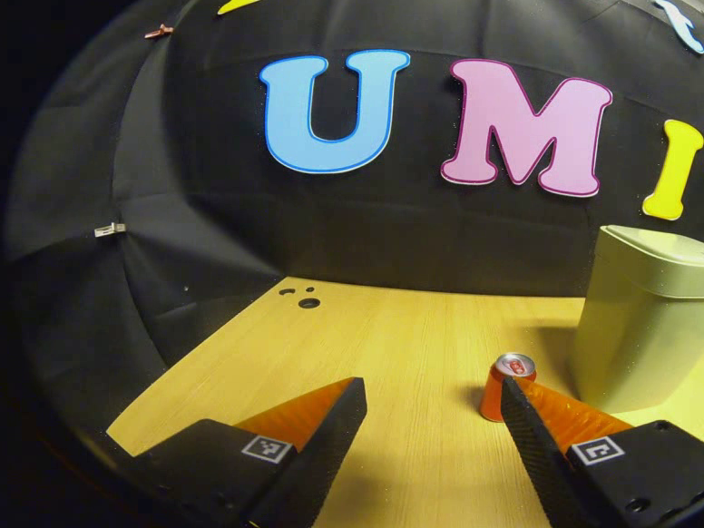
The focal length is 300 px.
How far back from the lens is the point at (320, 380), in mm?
428 mm

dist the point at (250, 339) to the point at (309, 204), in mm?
362 mm

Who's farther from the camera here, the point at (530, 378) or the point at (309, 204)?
the point at (309, 204)

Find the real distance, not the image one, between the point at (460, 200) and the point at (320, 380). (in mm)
476 mm

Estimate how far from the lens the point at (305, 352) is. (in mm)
503 mm

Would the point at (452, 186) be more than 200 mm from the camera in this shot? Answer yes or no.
yes

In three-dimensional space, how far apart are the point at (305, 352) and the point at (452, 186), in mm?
468 mm

